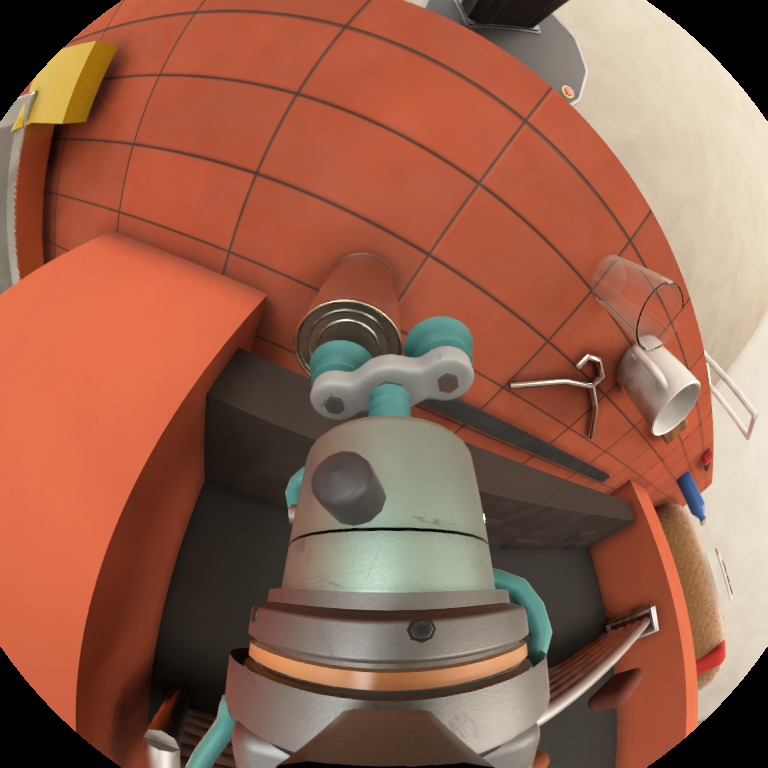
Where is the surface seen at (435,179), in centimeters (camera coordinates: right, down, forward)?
(4.0, -15.7, 17.3)

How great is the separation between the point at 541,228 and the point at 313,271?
0.668 ft

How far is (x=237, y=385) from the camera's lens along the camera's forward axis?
190 mm

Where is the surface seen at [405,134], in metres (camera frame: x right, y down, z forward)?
(0.016, -0.185, 0.150)

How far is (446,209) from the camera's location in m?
0.19

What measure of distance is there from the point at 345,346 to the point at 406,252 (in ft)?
0.43

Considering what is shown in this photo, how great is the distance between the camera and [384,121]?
5.61 inches

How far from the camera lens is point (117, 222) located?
0.17m

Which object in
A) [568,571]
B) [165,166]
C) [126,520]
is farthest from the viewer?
[568,571]

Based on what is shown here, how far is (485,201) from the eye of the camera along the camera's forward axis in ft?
0.59

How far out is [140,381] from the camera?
0.379ft

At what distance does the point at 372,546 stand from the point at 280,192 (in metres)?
0.24

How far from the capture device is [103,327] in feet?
0.38

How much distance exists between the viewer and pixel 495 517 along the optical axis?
0.963 feet

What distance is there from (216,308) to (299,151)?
0.460ft

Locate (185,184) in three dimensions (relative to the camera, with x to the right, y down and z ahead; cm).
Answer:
(-17.6, -17.7, 15.9)

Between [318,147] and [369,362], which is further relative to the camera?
[318,147]

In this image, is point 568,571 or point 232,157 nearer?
point 232,157

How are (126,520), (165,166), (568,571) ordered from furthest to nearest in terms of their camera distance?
1. (568,571)
2. (165,166)
3. (126,520)

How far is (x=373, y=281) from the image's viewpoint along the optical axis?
0.17 m

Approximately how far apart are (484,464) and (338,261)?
0.25 metres

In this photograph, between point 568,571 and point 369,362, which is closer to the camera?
point 369,362

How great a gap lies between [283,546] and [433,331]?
0.27 meters
